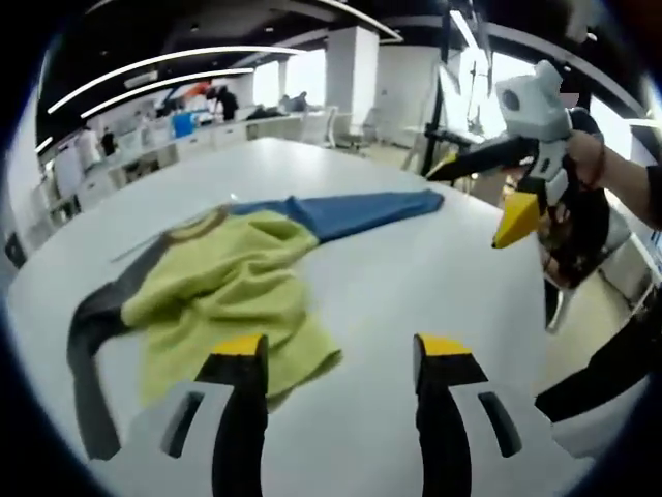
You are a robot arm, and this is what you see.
The vector from the white table near 414,263 to pixel 328,187 has a length of 26.3 centimetres.
The vector from the shirt near 223,300 to pixel 171,149 has a length of 243.3 centimetres.
The vector from pixel 254,114 to pixel 374,358 has a length of 275.9 centimetres.
The vector from pixel 279,296 to pixel 434,227 has a length of 28.5 centimetres.
The camera sees the shirt near 223,300 at a depth of 17.5 centimetres.
Comparing pixel 254,114 and the white table near 414,263, the more distant object is pixel 254,114.
In this image, the depth of pixel 279,296 is roughly 19.8 centimetres.
